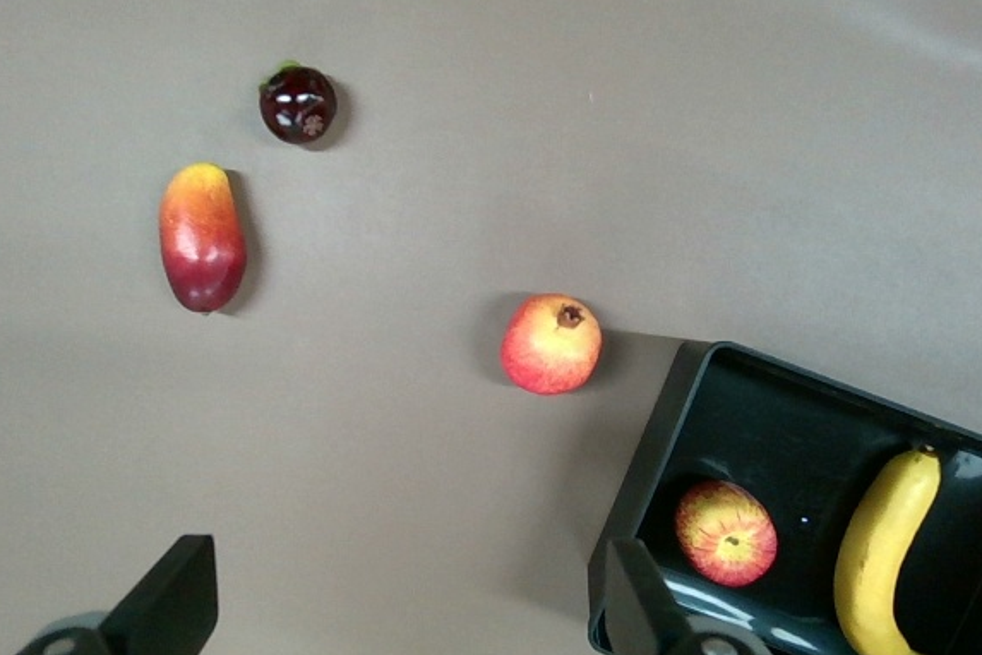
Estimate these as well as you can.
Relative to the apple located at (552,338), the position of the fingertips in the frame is lower.
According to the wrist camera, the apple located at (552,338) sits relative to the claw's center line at 2.1 cm up.
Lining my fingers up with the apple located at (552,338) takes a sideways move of 8.3 cm to the right.
